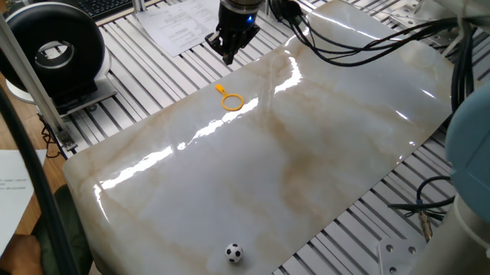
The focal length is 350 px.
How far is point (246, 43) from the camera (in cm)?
77.1
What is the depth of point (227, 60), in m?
0.80
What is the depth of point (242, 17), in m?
0.66
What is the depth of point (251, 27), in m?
0.75
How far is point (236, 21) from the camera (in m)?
0.67
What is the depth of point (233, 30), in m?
0.71
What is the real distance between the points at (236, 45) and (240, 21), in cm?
9.4
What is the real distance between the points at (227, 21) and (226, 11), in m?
0.02
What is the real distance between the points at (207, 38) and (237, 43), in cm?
7.0
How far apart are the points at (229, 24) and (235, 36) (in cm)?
4.3
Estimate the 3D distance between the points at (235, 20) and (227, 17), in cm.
1.7
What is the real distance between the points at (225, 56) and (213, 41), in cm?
7.7
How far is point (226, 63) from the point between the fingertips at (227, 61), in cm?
0.9
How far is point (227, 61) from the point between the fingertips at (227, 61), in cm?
1.4
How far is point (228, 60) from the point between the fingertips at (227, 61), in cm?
1.9
